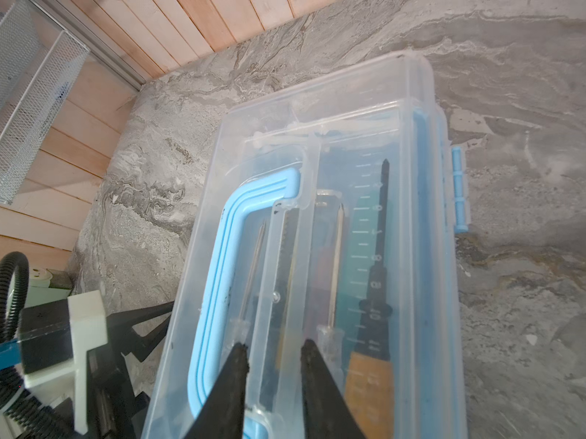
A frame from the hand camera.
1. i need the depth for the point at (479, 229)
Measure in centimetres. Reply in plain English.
The distance between the lens and the point at (479, 229) is 20.0 cm.
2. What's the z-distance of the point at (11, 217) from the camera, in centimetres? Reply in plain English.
From where the picture was taken, the point at (11, 217) is about 46.5 cm away.
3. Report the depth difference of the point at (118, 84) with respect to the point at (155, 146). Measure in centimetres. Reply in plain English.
The distance from the camera to the point at (118, 84) exceeds that to the point at (155, 146) by 14.1 cm.
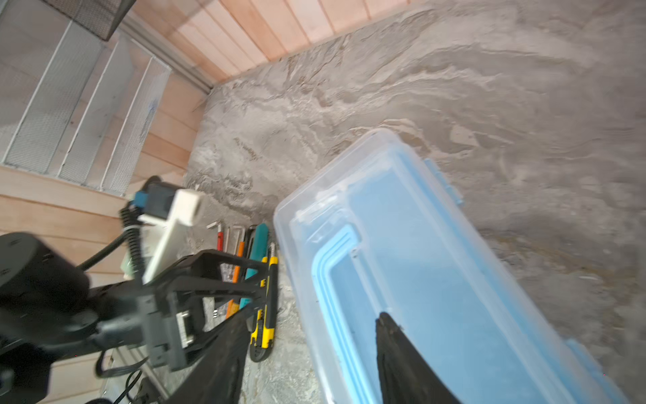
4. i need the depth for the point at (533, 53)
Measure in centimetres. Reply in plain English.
The distance between the lens and the point at (533, 53) is 24.8 cm.
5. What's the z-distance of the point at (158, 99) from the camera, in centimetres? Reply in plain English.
From where the picture was taken, the point at (158, 99) is about 57.6 cm away.
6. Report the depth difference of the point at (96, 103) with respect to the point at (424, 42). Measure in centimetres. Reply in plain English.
The distance from the camera to the point at (96, 103) exceeds that to the point at (424, 42) by 20.2 cm.
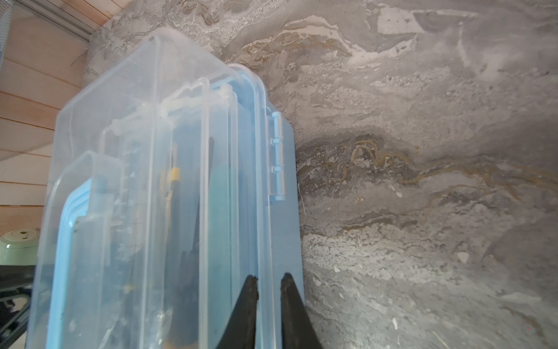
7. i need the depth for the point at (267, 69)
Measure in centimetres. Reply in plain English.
The distance between the lens and the point at (267, 69) is 21.2 cm.
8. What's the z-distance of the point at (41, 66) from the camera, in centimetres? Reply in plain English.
From where the picture was taken, the point at (41, 66) is about 45.7 cm away.
